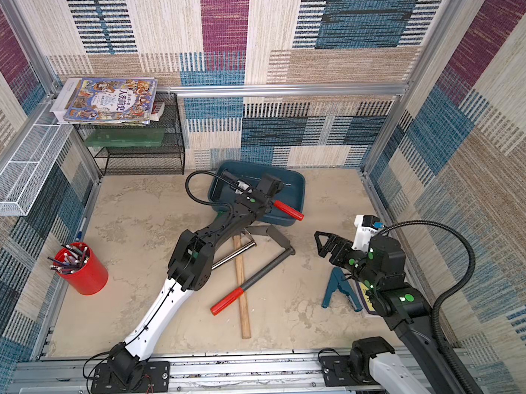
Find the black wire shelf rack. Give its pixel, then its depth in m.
(163, 160), 1.216 m
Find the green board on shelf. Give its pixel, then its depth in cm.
(100, 136), 101.2 cm
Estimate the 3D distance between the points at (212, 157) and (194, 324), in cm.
67.1
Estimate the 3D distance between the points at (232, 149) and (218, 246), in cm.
59.7
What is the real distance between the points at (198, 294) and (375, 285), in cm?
51.6
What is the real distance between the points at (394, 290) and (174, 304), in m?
0.475
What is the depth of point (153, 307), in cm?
67.3
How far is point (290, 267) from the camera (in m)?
0.954
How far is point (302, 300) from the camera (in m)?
0.884
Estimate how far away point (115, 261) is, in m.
0.970
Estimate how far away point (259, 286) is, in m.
0.906
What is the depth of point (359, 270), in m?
0.641
